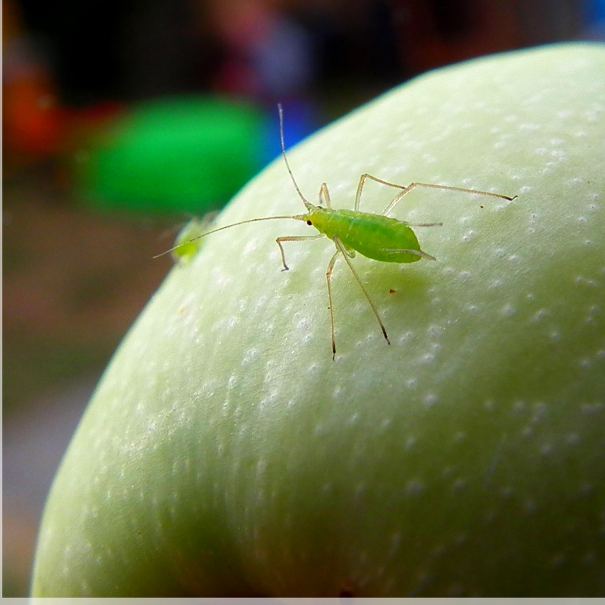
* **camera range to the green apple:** 2.4cm
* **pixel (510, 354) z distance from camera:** 2.4cm
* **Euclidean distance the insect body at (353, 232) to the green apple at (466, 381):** 0.6cm
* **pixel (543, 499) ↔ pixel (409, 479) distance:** 0.4cm
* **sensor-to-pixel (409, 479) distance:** 2.3cm
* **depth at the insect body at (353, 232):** 2.8cm
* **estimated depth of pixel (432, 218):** 2.7cm
